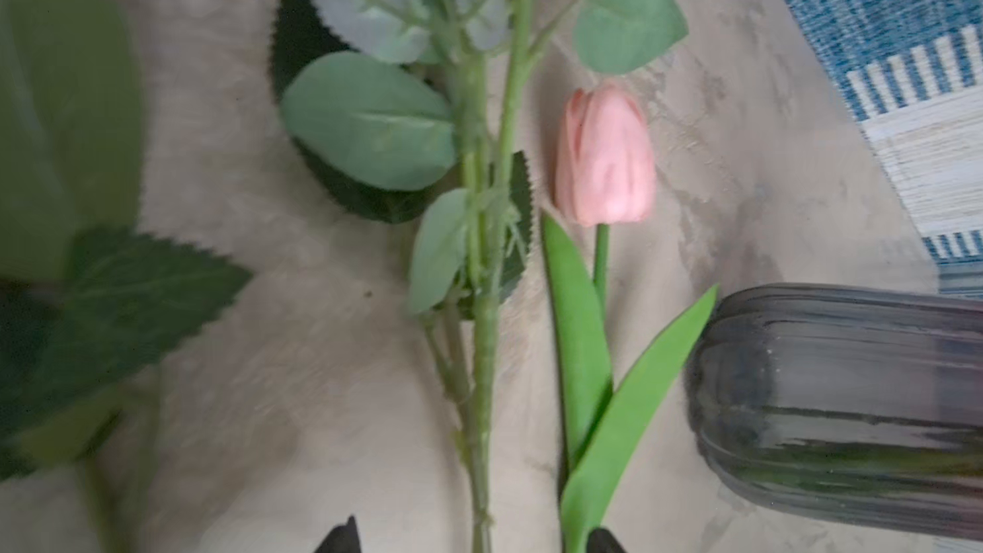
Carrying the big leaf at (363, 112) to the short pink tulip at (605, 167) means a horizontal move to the right in the frame.
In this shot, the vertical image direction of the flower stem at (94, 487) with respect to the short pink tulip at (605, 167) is down.
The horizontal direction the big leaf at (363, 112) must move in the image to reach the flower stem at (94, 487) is left.
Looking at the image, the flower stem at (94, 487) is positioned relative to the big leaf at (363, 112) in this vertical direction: down.
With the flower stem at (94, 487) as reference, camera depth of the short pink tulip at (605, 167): farther.
